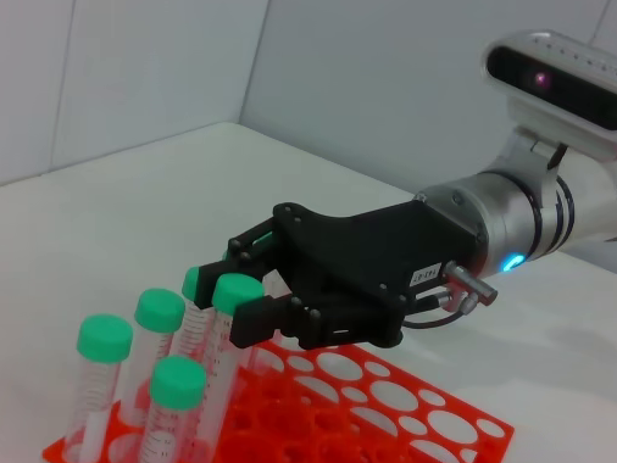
estimated depth of the point at (416, 128) = 94.1 cm.
camera-to-green-capped test tube at (226, 325) distance = 31.3 cm.
the point at (79, 300) depth = 49.8 cm.
measured depth of the point at (560, 431) = 54.0 cm.
closest to lens, the point at (466, 435) or the point at (303, 245) = The point at (303, 245).
